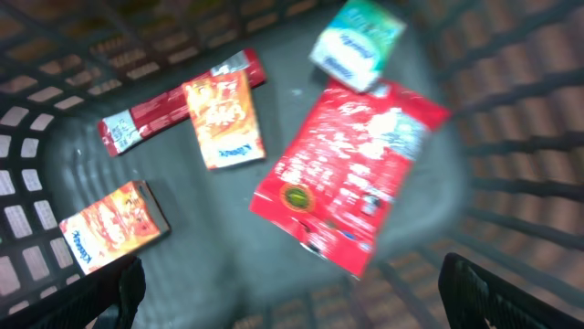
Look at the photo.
Question: I need to know whether the red packet located at column 325, row 195 is less than 9 centimetres from the hand's fingertips. Return a boolean.
Answer: False

Question: I need to know whether the orange packet located at column 217, row 94 is less than 10 centimetres from the hand's fingertips. Return a boolean.
Answer: False

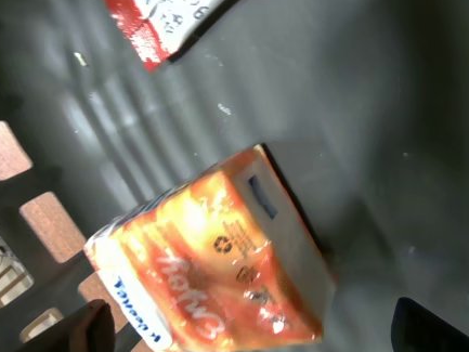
Question: I need to know whether the orange Kleenex tissue pack is less than 5 centimetres from the hand's fingertips. Return a boolean.
Answer: True

